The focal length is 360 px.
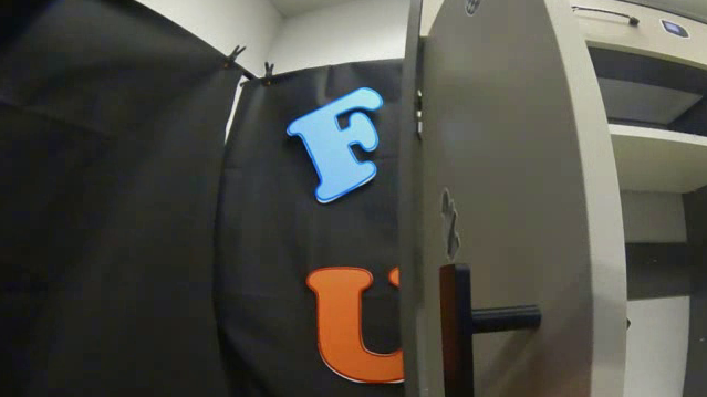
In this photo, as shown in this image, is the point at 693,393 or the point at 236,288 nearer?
the point at 693,393

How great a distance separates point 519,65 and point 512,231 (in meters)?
0.090

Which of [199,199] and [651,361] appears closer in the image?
[651,361]

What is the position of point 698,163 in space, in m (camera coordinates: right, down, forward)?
(0.423, -0.089, 0.295)

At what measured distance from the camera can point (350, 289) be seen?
0.666 meters

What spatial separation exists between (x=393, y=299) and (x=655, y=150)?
0.528 metres

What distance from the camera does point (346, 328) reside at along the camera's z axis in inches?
25.14

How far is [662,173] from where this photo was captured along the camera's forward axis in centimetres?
36.2

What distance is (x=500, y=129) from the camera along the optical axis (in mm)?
158

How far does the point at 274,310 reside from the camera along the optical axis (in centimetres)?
68.4

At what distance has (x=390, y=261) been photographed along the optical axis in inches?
26.44

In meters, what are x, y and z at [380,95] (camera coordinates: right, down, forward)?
(0.047, -0.281, 0.825)

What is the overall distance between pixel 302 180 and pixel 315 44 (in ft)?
1.705

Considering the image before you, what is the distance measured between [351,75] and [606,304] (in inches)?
35.27

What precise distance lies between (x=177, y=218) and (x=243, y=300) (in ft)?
0.792

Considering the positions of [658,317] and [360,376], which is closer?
[658,317]

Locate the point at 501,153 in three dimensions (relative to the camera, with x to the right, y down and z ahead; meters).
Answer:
(0.067, -0.026, 0.155)

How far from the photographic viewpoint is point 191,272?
676 mm

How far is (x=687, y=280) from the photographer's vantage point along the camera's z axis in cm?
39.9

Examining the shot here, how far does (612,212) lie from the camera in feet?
0.281

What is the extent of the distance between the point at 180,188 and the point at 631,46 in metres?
0.809
